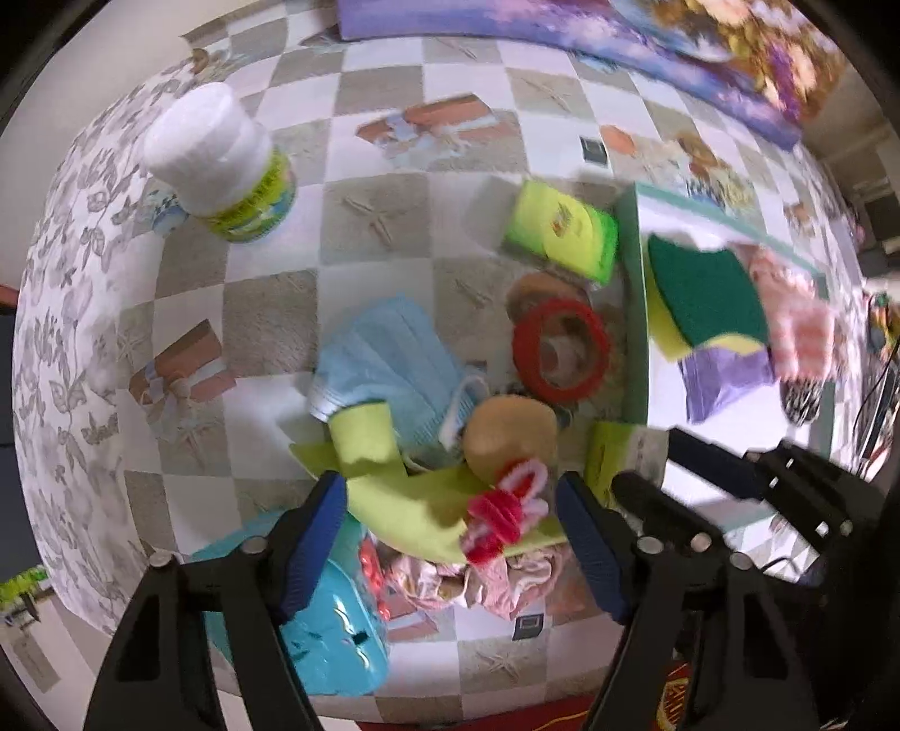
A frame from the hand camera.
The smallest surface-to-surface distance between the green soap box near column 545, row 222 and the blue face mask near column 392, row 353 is 2.3in.
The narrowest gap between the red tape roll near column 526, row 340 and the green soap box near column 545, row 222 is 0.5in.
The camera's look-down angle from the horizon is 85°.
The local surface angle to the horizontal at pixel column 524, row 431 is 14°.
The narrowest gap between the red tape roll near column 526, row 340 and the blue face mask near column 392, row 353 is 0.7in.
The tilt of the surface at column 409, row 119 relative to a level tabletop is 0°.
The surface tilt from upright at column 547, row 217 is 88°.
